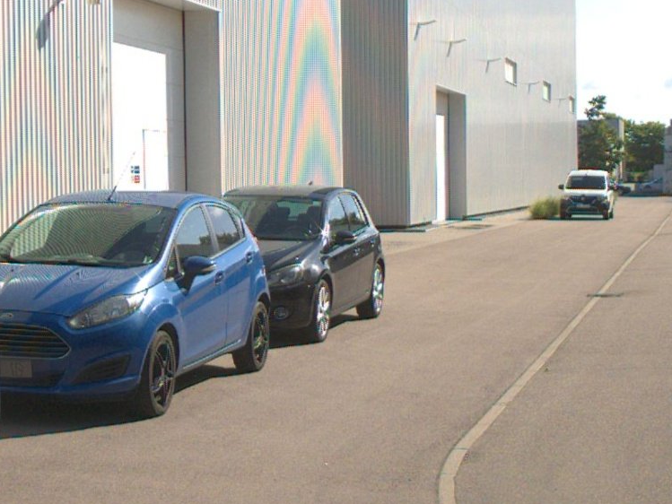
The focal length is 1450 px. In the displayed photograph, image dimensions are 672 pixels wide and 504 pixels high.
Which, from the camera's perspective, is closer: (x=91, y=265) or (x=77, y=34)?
(x=91, y=265)

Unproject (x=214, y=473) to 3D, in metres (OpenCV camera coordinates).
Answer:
(-0.67, 1.17, 8.02)

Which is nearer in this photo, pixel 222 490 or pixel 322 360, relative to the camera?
pixel 222 490

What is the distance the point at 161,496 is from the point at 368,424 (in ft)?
8.57

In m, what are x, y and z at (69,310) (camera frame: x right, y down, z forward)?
(-1.74, 0.37, 9.37)

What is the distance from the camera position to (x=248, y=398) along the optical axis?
1072 centimetres

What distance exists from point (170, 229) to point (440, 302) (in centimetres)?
912

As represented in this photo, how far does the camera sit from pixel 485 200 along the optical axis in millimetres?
58762

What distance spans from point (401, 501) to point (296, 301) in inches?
264

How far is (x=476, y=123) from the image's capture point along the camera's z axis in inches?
2230

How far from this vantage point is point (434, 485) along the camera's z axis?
312 inches

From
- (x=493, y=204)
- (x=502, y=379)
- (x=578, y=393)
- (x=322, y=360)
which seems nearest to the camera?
(x=578, y=393)

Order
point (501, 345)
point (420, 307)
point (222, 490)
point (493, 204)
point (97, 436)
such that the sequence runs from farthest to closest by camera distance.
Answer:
point (493, 204), point (420, 307), point (501, 345), point (97, 436), point (222, 490)

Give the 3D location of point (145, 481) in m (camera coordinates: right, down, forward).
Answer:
(-1.03, 1.18, 7.81)

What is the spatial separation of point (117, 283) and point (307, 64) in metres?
22.6

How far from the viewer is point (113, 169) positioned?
2095 cm

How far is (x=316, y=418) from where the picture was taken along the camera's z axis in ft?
32.6

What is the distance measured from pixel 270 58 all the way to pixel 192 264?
750 inches

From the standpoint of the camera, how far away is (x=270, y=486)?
7785 millimetres

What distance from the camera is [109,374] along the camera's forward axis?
9.39m

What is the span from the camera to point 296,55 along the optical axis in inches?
1220

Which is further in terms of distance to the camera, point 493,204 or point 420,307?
point 493,204

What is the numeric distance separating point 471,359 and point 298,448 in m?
4.82
